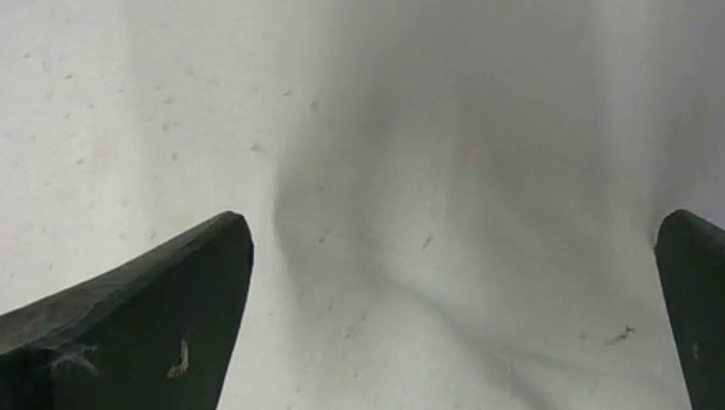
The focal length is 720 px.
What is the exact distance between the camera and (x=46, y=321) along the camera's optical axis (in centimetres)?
9.4

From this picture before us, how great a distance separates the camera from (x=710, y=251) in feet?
0.366

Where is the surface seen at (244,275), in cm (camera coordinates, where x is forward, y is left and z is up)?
(15.1, 2.3, -1.4)

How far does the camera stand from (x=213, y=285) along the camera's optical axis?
0.437 ft

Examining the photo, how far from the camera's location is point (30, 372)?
0.265 ft

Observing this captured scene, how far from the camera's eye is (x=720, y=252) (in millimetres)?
109

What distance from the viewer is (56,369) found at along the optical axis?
0.279 ft

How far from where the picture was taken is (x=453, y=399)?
0.167 metres

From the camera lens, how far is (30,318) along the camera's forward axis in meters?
0.096

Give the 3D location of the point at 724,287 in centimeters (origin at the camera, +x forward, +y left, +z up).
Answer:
(10.6, -5.6, -1.3)

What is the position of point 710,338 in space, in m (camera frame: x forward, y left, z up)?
(0.113, -0.057, -0.022)

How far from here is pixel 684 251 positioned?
0.410ft
